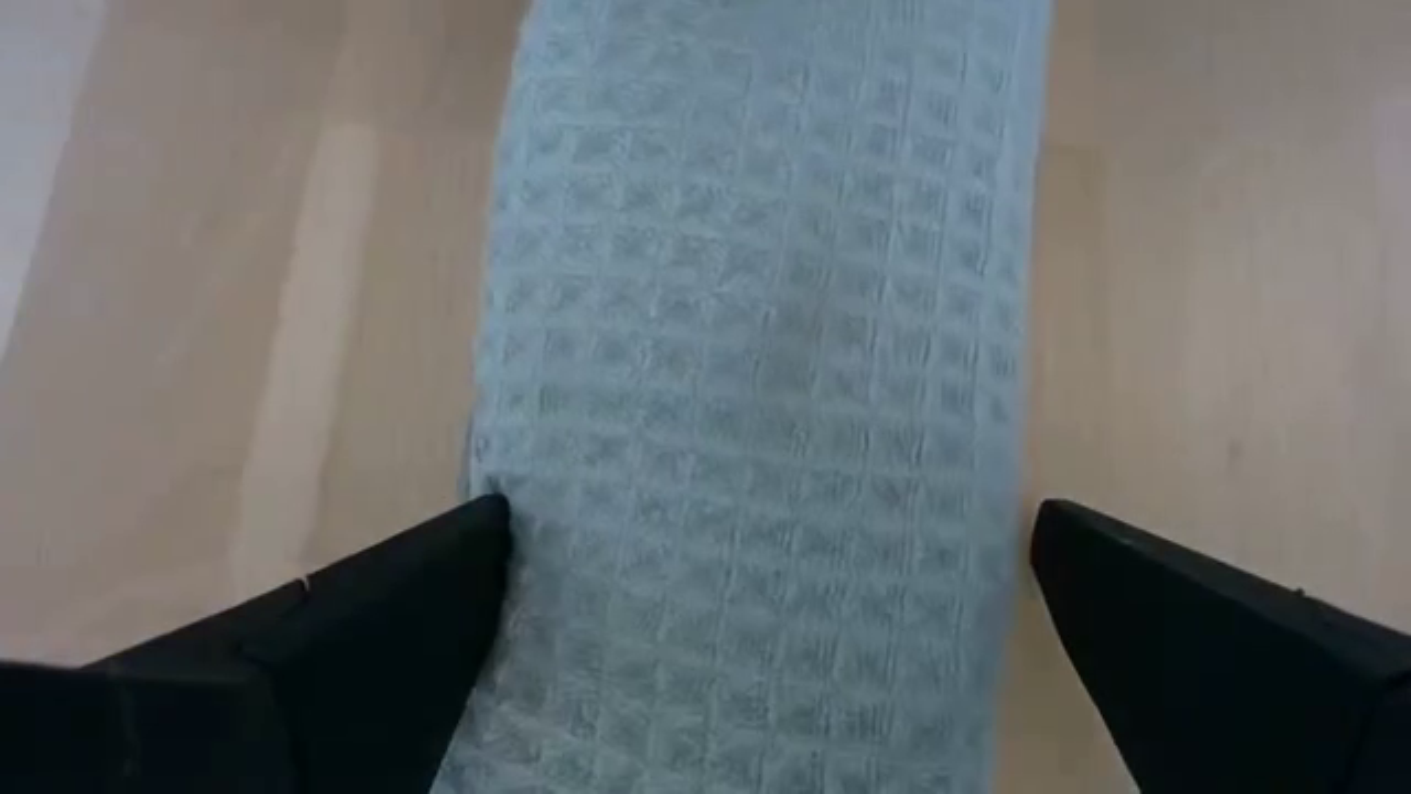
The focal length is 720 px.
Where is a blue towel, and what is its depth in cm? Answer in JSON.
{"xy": [746, 437], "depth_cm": 10.1}
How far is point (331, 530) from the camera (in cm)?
11.2
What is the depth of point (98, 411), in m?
0.117
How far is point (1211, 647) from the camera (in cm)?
7.3
